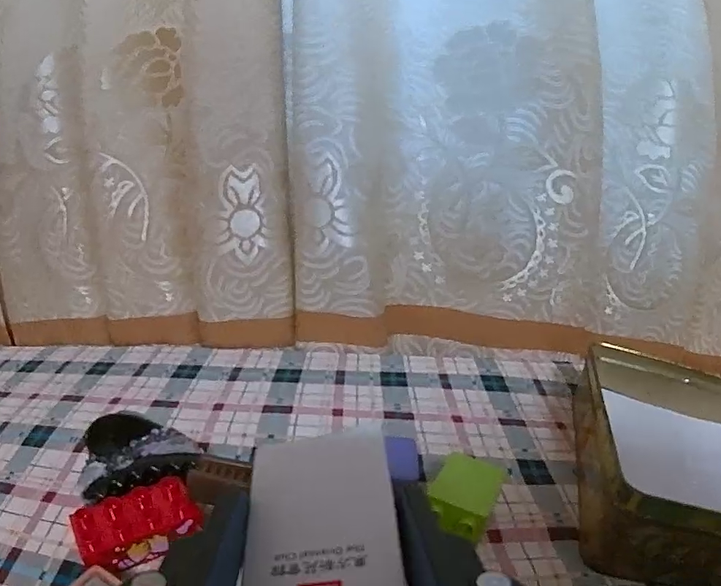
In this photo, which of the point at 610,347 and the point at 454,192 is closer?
the point at 610,347

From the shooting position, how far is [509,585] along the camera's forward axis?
68 millimetres

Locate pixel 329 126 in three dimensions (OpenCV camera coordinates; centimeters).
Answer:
(-2.1, -12.7, 32.2)

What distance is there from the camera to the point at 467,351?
16.30 inches

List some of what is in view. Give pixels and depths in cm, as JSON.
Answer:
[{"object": "grey booklet", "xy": [326, 560], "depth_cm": 9.1}]

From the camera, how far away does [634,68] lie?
322 millimetres

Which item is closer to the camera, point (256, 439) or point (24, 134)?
point (256, 439)

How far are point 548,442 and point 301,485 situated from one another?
9.16 inches

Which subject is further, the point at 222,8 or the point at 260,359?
the point at 260,359

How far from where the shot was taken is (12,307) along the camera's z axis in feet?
1.214

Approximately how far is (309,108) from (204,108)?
82 millimetres

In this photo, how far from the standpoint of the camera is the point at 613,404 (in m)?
0.319

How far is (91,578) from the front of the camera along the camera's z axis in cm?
13.3

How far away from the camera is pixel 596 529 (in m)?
0.180

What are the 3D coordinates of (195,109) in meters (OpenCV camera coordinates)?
(-0.124, -0.152, 0.318)

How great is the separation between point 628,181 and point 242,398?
39.3 cm

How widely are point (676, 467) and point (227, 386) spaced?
1.138ft

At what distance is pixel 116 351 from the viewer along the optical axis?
0.376 metres
